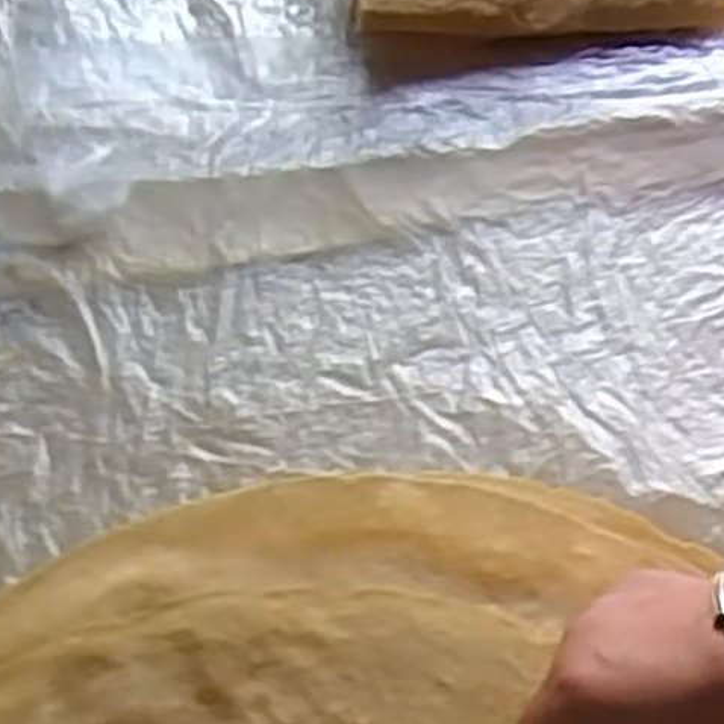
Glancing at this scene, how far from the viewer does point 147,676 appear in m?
0.54

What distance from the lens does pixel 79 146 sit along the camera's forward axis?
0.77 metres

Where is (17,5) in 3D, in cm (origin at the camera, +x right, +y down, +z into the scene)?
(-25.0, -26.2, 87.2)

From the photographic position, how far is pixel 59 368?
706 mm

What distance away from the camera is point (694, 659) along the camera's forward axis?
45.4 centimetres

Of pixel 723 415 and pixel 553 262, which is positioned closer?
pixel 723 415

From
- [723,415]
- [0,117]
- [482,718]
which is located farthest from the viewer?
[0,117]

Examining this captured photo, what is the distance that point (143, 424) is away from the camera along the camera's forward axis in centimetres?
67.7

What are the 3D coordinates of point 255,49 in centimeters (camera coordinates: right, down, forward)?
(-7.5, -21.9, 81.4)

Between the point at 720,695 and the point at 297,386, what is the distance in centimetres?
30.7

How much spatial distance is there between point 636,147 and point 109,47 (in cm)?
37.3

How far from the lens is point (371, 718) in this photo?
0.53 metres

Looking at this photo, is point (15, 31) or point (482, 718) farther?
point (15, 31)

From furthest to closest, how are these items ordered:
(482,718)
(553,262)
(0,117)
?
(0,117) > (553,262) > (482,718)

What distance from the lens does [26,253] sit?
0.75m

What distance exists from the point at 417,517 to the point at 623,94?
1.136 feet

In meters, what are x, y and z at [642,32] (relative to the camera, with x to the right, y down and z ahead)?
(0.198, -0.234, 0.785)

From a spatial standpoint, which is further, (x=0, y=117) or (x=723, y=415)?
(x=0, y=117)

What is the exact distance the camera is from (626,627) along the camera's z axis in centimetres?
47.8

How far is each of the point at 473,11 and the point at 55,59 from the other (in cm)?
28.9

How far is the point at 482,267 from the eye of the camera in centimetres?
71.2

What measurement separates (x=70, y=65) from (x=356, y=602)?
1.482 ft

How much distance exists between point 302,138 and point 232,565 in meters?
0.30
